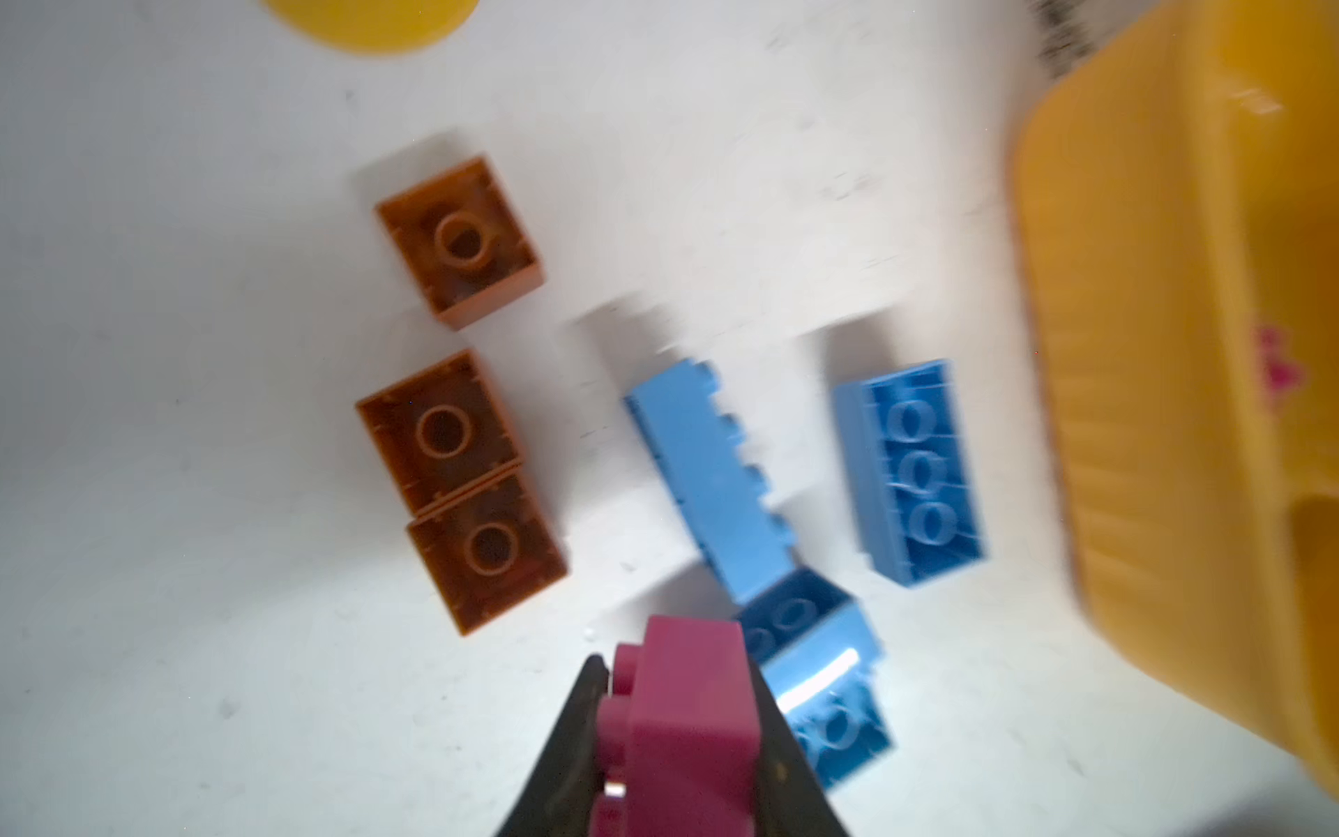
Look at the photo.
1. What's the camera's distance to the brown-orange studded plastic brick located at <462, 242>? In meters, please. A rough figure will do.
I'd estimate 0.13 m.
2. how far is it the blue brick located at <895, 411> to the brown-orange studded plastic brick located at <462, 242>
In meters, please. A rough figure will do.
About 0.14 m.
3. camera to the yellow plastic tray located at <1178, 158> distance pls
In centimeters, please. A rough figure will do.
Roughly 12 cm.
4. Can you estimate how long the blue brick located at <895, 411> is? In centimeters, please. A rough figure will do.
Roughly 6 cm at its longest.
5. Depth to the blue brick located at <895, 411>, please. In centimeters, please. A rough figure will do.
About 15 cm from the camera.
